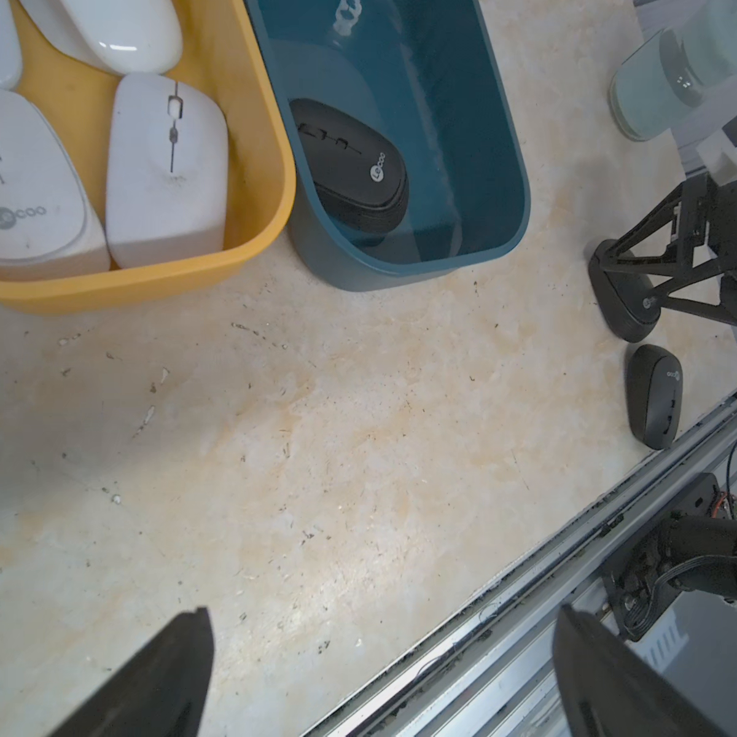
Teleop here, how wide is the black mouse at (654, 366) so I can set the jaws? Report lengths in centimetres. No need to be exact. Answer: 6 cm wide.
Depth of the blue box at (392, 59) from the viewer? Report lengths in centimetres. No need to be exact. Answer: Estimated at 32 cm.
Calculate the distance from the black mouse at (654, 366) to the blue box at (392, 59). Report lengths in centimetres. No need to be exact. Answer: I'd say 35 cm.
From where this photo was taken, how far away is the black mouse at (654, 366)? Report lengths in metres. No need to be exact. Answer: Close to 0.40 m.
